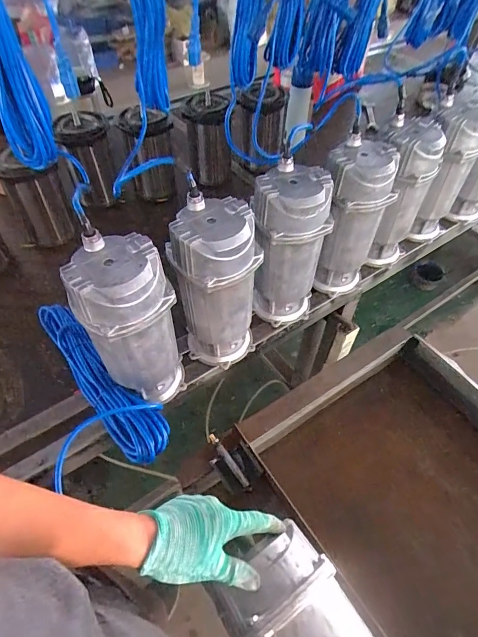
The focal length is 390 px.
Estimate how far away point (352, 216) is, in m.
0.719
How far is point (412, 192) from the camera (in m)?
0.775
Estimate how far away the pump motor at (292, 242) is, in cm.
72.6
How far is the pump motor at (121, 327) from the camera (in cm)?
59.9
